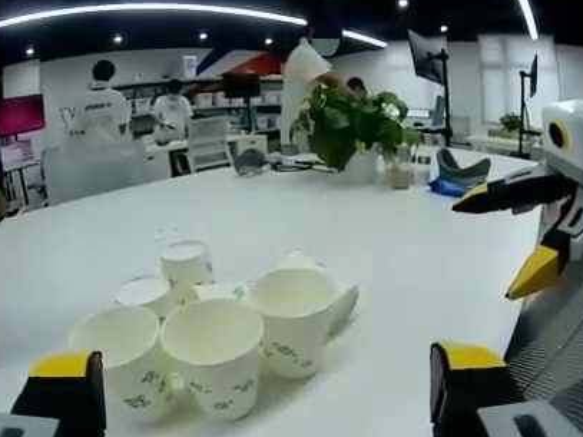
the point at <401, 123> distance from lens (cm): 81.9
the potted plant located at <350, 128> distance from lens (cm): 80.8
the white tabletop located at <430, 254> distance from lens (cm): 46.1
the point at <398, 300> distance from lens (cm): 35.4
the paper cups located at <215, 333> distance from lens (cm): 22.4
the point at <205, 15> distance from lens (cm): 410.6
